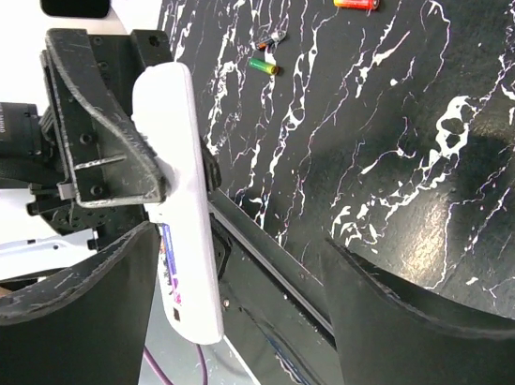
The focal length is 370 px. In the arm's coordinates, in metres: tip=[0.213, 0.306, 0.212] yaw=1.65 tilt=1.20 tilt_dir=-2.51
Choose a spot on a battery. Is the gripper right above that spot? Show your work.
Battery: pixel (342, 0)
Where the gripper would land: (455, 233)
Error right in the picture: about -0.077 m
Error up in the picture: about 0.205 m
Picture right, in the arm's axes = (cos(yaw), sin(yaw)) = (cos(1.65), sin(1.65)) = (-0.079, 0.997)
Picture up, in the arm's axes = (-sin(yaw), cos(yaw)) = (-0.997, -0.079)
Move = error right * picture right + error up * picture up = -0.077 * (-0.079, 0.997) + 0.205 * (-0.997, -0.079) = (-0.198, -0.093) m
Goal = tip + move = (0.213, 0.306) + (-0.198, -0.093) = (0.015, 0.213) m
Distance to move = sqrt((-0.198)^2 + (-0.093)^2) = 0.219 m
Lined up (within 0.02 m)? 0.219 >= 0.02, so no
